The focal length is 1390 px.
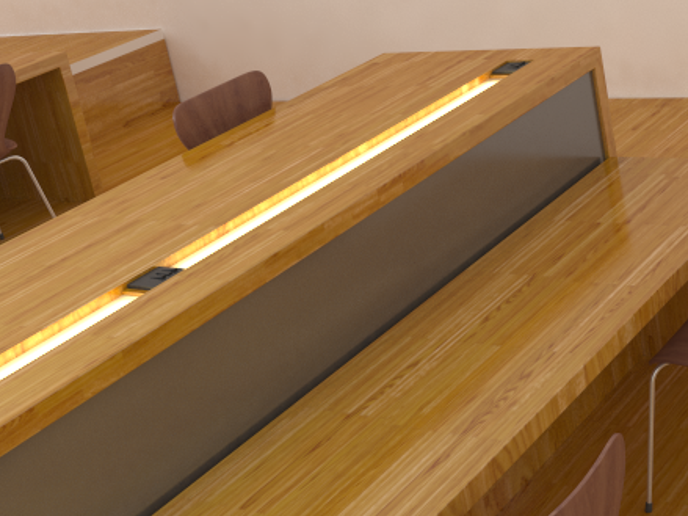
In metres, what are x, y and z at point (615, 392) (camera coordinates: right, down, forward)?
(0.76, 0.38, 3.88)

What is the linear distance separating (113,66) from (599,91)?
3338 millimetres

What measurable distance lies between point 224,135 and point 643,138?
6.01 feet

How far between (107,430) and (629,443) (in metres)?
1.61

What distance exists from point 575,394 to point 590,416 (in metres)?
1.10

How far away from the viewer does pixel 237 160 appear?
3.47 metres

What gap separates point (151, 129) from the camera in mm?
6546

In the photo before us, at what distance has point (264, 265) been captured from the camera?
277 centimetres

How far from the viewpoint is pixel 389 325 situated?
3.13m

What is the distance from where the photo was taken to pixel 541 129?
11.8 ft

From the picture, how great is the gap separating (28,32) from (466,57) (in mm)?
4014

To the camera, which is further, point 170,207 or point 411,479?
point 170,207

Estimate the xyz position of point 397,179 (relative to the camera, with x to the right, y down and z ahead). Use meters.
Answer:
(0.12, -0.17, 3.10)

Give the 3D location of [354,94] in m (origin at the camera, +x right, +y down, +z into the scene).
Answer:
(0.03, -0.45, 3.86)

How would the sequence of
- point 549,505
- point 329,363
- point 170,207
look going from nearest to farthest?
1. point 329,363
2. point 170,207
3. point 549,505

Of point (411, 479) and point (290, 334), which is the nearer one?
point (411, 479)

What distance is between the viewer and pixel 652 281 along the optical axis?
9.95 feet

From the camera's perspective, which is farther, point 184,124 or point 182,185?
point 184,124

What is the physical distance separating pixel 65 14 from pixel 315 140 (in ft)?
13.4

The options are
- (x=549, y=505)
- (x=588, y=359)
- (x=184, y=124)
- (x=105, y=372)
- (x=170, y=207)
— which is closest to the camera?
(x=105, y=372)

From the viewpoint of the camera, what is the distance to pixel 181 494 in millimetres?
2619

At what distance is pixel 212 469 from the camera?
268 centimetres

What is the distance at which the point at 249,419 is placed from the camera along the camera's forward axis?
9.15ft
